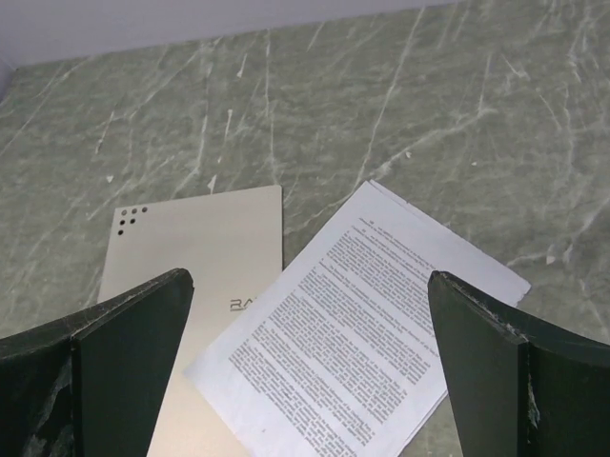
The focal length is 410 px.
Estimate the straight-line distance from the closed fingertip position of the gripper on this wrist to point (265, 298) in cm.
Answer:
33.1

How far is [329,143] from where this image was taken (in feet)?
1.767

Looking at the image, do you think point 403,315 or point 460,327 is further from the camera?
point 403,315

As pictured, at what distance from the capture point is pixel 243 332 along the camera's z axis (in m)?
0.460

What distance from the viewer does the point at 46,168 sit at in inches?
26.91

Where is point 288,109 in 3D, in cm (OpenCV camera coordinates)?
(-2.3, -16.7, 58.2)

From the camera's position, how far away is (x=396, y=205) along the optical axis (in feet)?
1.552

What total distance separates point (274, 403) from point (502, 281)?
26.2 centimetres

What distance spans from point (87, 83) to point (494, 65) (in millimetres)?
672

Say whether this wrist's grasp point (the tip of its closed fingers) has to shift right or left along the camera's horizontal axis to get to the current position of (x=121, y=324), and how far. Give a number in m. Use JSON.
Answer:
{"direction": "left", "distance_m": 0.047}

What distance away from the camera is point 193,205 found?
1.826ft

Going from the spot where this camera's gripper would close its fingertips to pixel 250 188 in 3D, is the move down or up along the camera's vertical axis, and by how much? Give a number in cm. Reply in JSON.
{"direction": "up", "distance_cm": 7.0}

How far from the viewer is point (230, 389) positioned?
1.437 feet

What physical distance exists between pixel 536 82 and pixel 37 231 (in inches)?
28.24

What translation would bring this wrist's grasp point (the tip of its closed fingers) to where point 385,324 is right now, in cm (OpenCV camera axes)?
(8.2, 8.1, 27.4)

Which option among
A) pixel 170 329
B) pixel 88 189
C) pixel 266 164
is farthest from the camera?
pixel 88 189

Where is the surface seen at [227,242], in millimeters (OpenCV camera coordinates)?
(-96, 17, 518)

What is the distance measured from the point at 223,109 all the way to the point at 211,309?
30.5cm

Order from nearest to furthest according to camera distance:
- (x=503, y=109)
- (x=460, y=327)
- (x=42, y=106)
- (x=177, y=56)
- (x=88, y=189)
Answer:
(x=460, y=327)
(x=503, y=109)
(x=88, y=189)
(x=177, y=56)
(x=42, y=106)

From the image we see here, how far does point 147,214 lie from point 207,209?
90 millimetres

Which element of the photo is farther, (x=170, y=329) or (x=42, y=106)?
(x=42, y=106)

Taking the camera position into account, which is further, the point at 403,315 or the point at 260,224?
the point at 260,224

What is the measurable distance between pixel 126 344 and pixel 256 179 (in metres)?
0.453

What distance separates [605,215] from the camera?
0.400 metres

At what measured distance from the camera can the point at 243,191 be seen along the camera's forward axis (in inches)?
21.41

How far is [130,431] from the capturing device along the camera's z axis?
0.353ft

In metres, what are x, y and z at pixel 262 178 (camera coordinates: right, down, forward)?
(-0.055, -0.066, 0.547)
